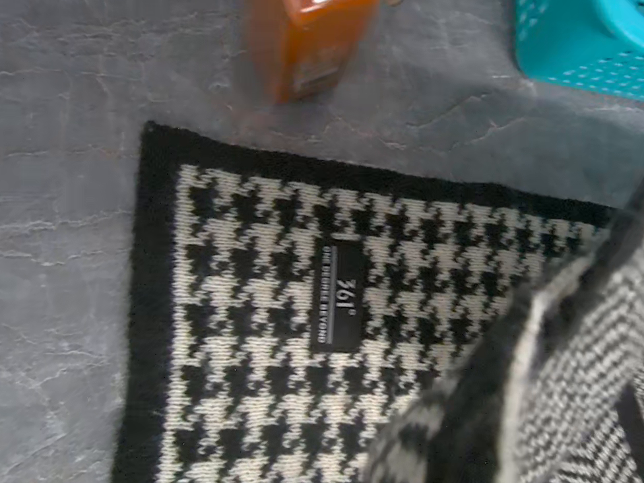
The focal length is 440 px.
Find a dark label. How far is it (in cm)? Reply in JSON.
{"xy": [338, 314], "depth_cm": 24.0}
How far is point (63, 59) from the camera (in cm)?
20.7
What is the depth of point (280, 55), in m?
0.192
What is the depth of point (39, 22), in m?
0.205
